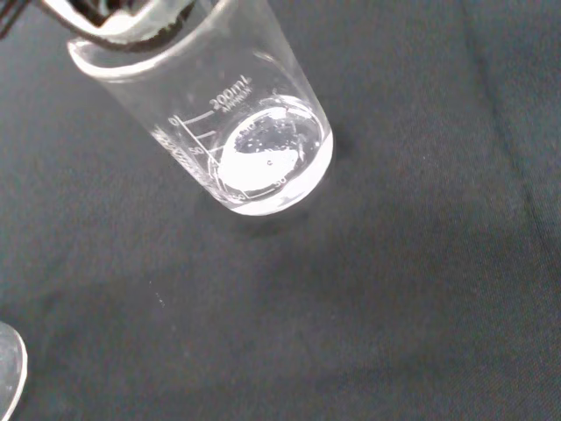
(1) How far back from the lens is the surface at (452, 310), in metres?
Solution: 0.192
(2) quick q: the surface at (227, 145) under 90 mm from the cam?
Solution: no
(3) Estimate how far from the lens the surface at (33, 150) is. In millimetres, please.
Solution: 347
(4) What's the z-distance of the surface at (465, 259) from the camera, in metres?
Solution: 0.200
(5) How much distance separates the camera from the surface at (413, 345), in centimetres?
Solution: 19.1
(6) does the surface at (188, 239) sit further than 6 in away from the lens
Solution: yes
